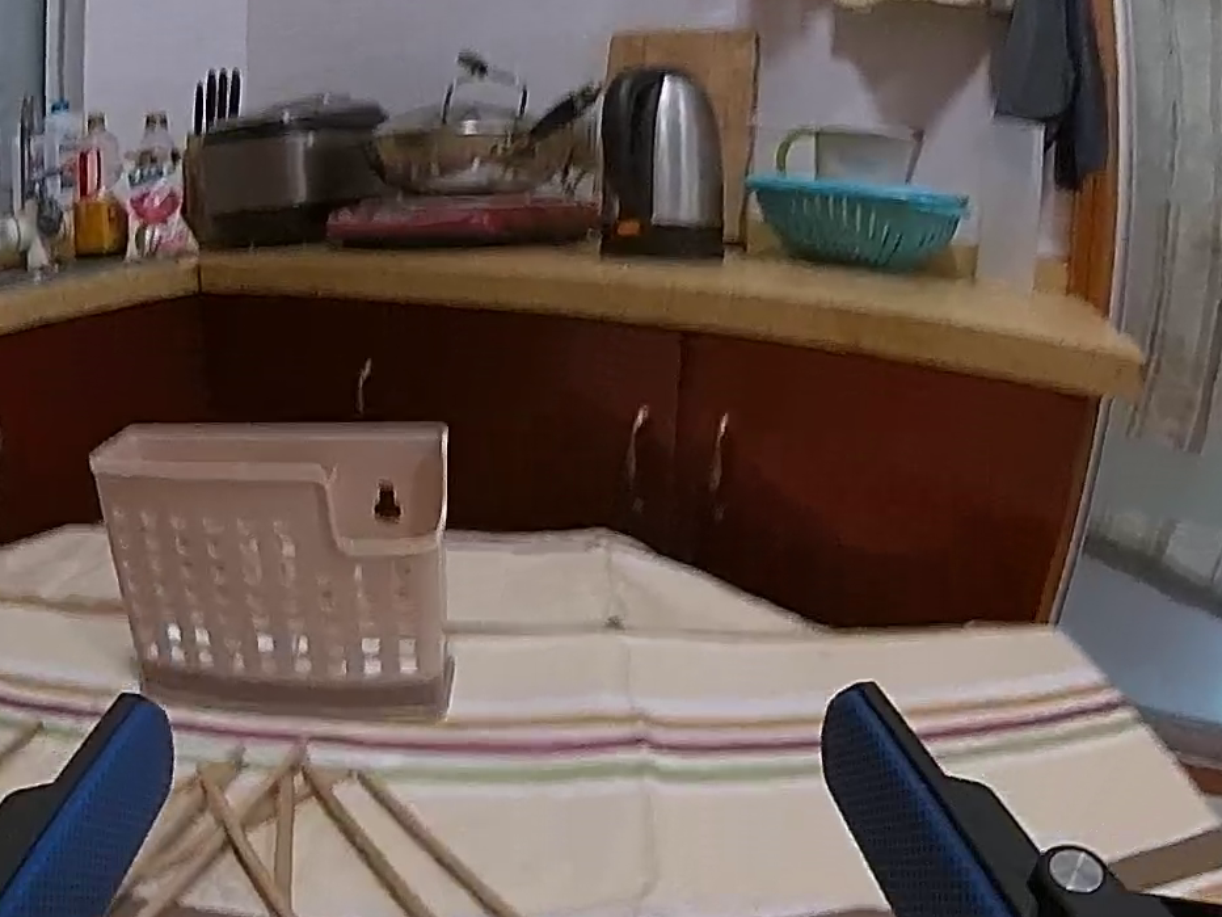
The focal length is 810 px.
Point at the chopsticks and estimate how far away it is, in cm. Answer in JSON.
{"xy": [416, 904], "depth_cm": 29.4}
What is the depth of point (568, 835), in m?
0.34
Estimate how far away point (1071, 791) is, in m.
0.32
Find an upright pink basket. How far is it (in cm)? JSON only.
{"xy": [281, 571], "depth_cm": 38.9}
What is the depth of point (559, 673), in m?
0.45
